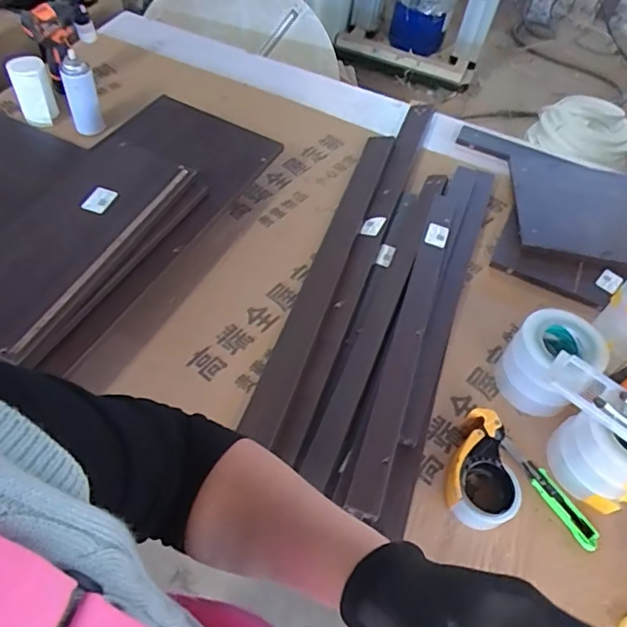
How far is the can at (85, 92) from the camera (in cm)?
117.2
